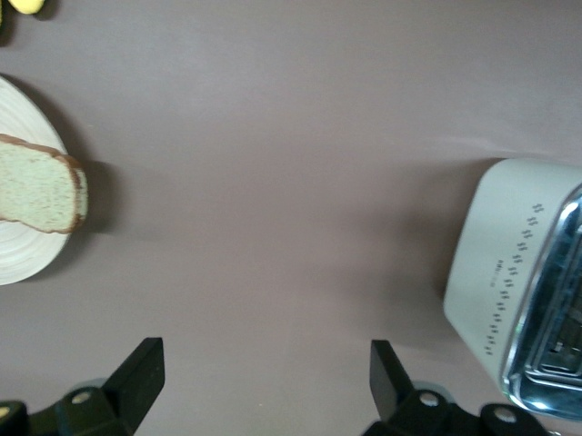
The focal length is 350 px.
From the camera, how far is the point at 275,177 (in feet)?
1.56

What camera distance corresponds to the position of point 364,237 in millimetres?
493

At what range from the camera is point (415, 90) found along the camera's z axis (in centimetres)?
44.4

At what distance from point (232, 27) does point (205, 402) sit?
558 mm

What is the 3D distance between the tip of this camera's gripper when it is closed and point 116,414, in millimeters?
69

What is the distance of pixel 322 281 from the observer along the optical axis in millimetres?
511

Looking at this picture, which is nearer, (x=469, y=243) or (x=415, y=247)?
(x=469, y=243)

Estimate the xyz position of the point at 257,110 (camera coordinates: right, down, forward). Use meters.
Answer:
(-0.046, -0.142, 0.457)

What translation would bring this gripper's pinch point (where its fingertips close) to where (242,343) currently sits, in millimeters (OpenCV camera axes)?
(-68, 132, 376)

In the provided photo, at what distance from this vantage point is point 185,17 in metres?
0.43

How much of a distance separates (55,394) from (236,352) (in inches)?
12.56

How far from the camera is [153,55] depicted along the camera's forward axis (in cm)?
44.5

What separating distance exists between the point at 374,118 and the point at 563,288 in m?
0.28

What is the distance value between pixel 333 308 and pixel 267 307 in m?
0.10

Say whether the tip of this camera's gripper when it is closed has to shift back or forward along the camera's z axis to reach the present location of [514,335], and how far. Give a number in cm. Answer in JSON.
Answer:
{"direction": "forward", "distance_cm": 17.0}

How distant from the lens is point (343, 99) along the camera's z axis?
1.477 feet

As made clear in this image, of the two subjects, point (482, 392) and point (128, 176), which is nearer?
point (128, 176)

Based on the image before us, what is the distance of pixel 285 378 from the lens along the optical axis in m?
0.55

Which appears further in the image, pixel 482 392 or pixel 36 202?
pixel 482 392

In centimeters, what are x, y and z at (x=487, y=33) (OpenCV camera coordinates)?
(23.8, -22.8, 42.6)

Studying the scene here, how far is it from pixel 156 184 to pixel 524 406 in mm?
502

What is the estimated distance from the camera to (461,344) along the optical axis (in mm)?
526

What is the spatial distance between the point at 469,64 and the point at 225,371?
21.92 inches

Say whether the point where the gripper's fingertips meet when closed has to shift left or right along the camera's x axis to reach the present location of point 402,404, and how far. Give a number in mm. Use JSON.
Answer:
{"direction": "right", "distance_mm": 43}

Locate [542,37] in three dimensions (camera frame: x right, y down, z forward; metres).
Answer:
(0.304, -0.222, 0.425)
